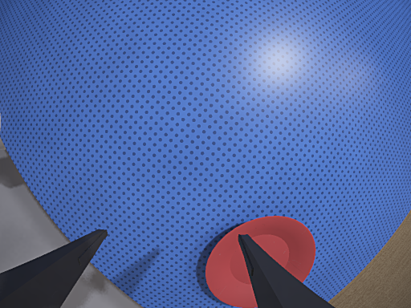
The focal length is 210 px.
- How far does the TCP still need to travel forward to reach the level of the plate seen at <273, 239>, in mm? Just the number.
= 125
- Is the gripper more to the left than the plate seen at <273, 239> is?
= yes
